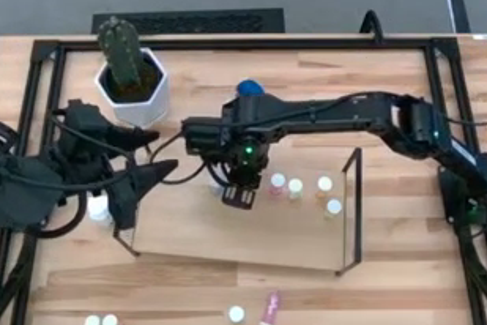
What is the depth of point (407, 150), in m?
0.74
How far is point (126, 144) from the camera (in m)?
0.65
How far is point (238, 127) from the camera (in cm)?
74.1
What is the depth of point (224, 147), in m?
0.78
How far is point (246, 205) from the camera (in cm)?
86.9
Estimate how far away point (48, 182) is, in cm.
48.5
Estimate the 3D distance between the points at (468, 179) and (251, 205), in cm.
39.0
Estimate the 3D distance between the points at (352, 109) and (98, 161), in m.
0.36
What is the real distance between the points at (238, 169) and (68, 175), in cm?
39.4
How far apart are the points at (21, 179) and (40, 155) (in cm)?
9.7
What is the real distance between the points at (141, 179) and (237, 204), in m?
0.31
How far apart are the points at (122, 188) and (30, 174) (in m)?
0.10
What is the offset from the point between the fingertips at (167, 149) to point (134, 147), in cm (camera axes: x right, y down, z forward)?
-4.5, -0.1, 1.3
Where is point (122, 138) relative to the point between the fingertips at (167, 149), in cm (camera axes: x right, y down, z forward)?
-5.8, -1.4, -0.3
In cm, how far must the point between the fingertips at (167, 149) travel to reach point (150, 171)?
6.1
